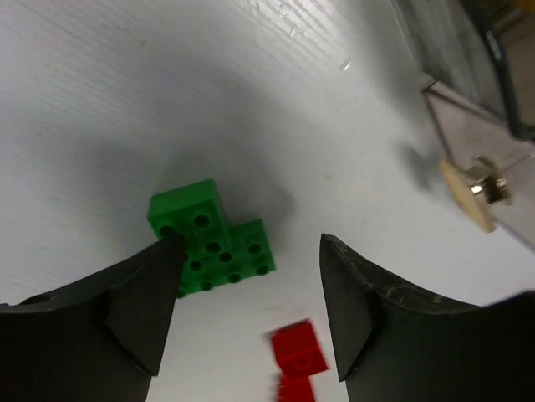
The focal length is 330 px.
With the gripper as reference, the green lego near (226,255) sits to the left.
